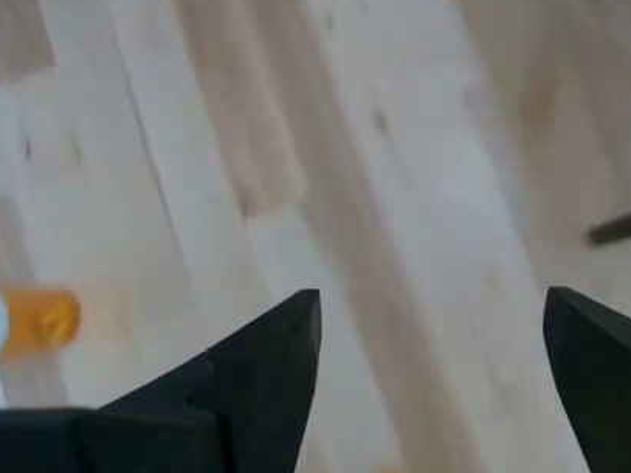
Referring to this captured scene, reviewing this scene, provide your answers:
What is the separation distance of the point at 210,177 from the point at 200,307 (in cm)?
8.0

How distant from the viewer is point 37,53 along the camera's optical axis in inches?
14.52

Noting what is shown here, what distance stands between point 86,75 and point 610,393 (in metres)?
0.368

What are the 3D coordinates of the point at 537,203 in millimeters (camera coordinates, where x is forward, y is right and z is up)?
(280, 130, 19)

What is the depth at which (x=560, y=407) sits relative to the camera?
0.878 feet

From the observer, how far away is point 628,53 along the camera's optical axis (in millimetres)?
276

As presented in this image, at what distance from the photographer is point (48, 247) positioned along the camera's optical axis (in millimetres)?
345

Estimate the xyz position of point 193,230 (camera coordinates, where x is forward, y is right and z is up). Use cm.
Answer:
(32.5, -7.3, 0.4)

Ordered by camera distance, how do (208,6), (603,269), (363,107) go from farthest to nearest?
(208,6) > (363,107) > (603,269)

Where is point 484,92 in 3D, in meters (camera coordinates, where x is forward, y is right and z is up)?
(0.293, 0.103, 0.088)

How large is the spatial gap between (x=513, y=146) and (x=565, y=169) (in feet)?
0.108

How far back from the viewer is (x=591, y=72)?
0.280m

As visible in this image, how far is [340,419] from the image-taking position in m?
0.294

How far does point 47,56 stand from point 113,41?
0.049 meters

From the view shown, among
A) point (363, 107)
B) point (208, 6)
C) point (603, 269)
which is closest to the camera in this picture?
point (603, 269)

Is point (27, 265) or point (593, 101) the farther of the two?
point (27, 265)

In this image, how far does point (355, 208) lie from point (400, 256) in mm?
40

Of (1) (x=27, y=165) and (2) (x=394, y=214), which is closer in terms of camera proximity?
(2) (x=394, y=214)

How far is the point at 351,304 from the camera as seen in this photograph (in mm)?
299

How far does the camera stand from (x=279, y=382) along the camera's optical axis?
0.078 meters

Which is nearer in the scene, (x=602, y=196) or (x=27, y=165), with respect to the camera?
(x=602, y=196)

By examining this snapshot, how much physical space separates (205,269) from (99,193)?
86mm

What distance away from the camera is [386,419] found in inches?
11.35
